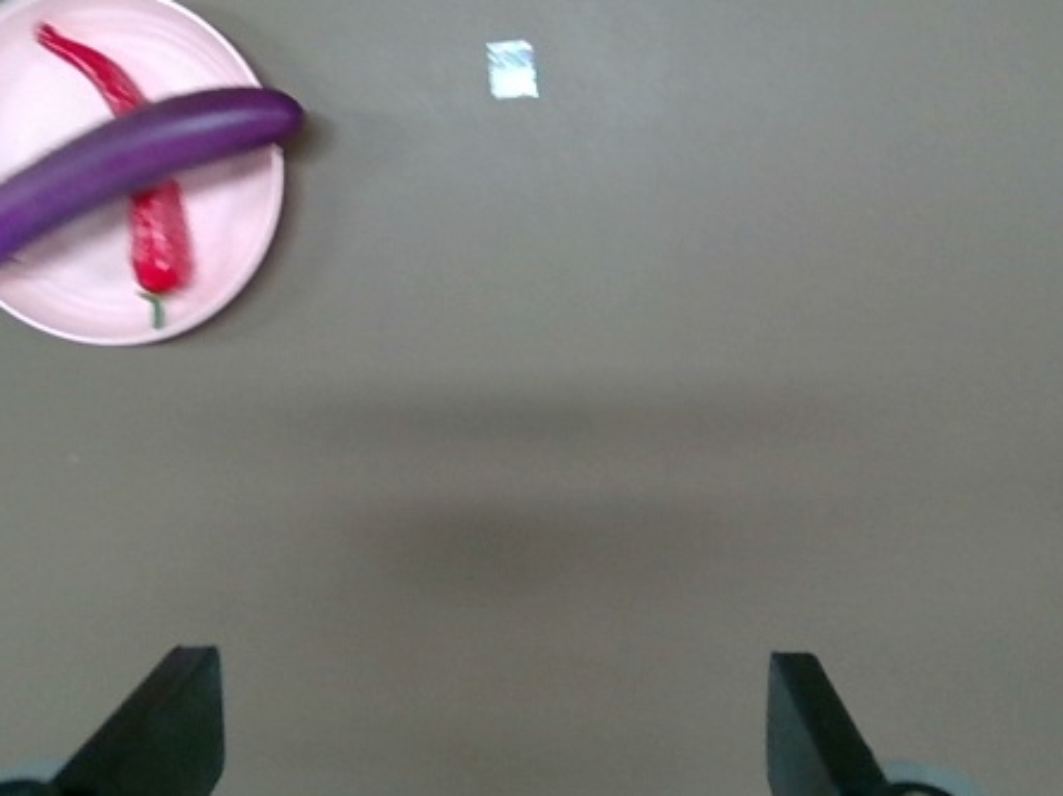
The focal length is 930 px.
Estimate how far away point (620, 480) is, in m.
0.553
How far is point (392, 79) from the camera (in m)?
0.527
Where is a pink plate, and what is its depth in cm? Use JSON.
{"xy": [8, 101], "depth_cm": 52.0}
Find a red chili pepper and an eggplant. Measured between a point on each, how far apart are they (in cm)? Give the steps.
Red chili pepper: pixel (160, 237), depth ≈ 51.2 cm
Eggplant: pixel (177, 132), depth ≈ 47.8 cm
Gap across the image ≈ 5.6 cm
Depth gap = 51.2 - 47.8 = 3.4 cm
Distance = sqrt(gap across the image^2 + depth gap^2) = sqrt(5.6^2 + 3.4^2) = 6.6 cm
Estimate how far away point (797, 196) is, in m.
0.532
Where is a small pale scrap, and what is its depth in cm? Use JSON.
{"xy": [511, 58], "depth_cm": 52.4}
